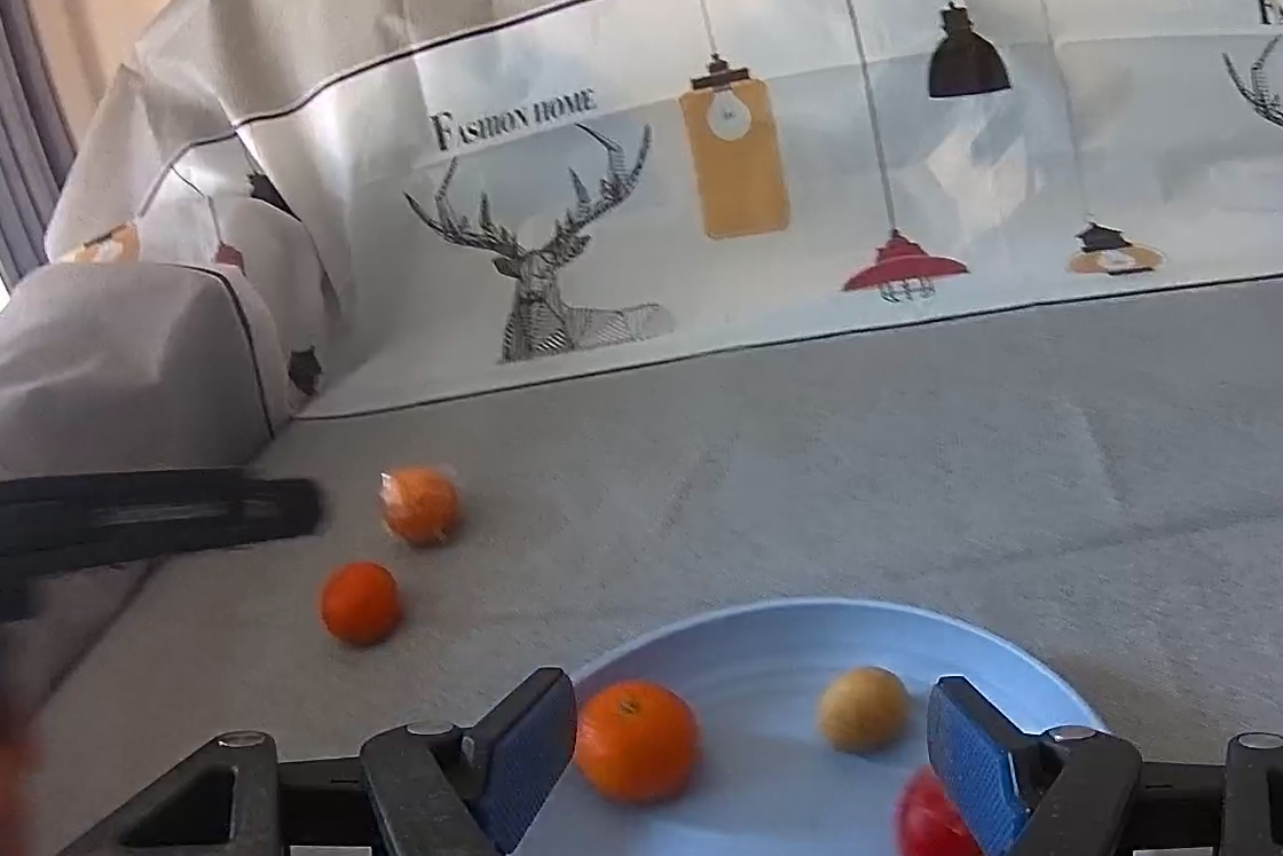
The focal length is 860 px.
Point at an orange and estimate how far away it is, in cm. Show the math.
Location: (636, 730)
Edge pixels: (636, 682), (636, 801)
Span in the image = 801 − 682 = 119 px
Physical span ≈ 3.8 cm
Distance from the camera = focal length × physical span / span in the image = 860 × 3.8 / 119 = 27.5 cm
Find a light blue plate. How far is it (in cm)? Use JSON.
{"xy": [789, 813], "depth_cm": 25.0}
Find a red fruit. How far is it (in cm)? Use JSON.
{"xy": [935, 843], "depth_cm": 21.1}
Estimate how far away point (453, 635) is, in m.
0.356
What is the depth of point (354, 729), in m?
0.317
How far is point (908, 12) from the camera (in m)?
0.515
